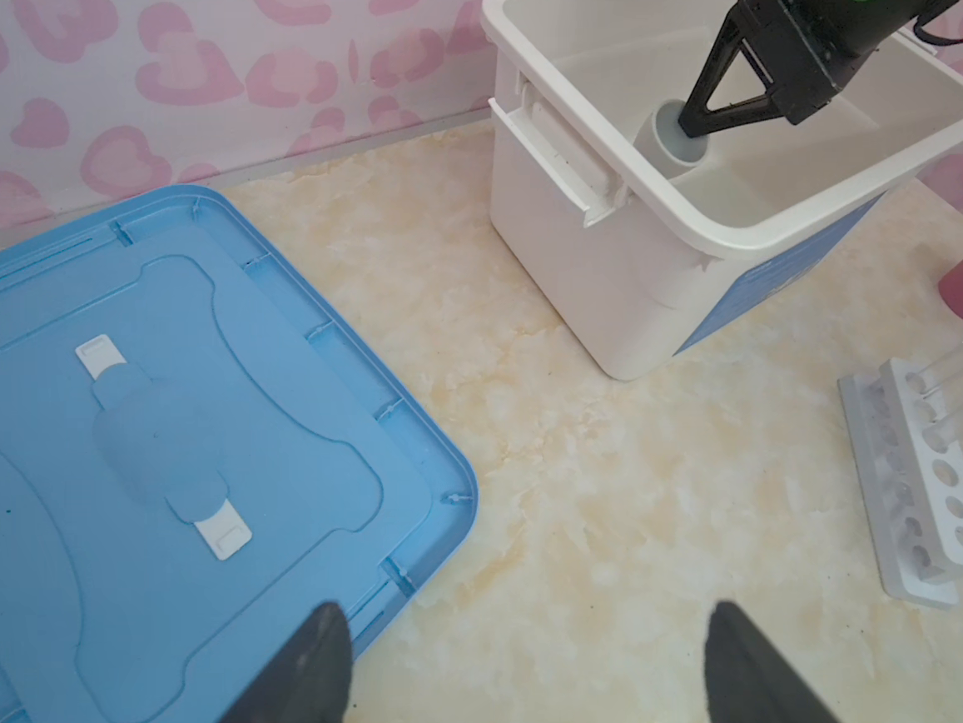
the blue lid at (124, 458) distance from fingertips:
0.319 meters.
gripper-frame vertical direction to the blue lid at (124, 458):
Down.
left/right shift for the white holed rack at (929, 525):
Right by 0.258 meters.
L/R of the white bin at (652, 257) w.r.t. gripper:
Right.
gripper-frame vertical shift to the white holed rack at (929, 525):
Down by 0.179 meters.
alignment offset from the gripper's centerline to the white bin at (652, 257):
Right by 0.076 meters, down by 0.026 meters.
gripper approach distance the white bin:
0.230 meters.
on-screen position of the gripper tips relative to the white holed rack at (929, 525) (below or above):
Below.
